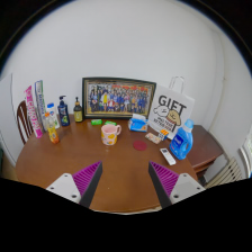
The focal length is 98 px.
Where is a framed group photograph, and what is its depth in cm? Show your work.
Location: (118, 97)
Edges: (118, 117), (119, 78)
Size in the image = sqrt((119 - 118)^2 + (117 - 78)^2) = 39 px
Physical size ≈ 32.6 cm
Distance from the camera = focal length * physical size / size in the image = 98 * 32.6 / 39 = 81.9 cm
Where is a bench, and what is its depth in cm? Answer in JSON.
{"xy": [113, 169], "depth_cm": 44.7}
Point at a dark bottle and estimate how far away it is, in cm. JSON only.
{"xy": [64, 111], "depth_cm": 61.3}
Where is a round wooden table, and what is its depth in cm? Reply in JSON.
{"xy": [79, 158], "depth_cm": 46.7}
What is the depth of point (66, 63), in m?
0.58
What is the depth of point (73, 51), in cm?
54.3
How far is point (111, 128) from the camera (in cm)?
60.8
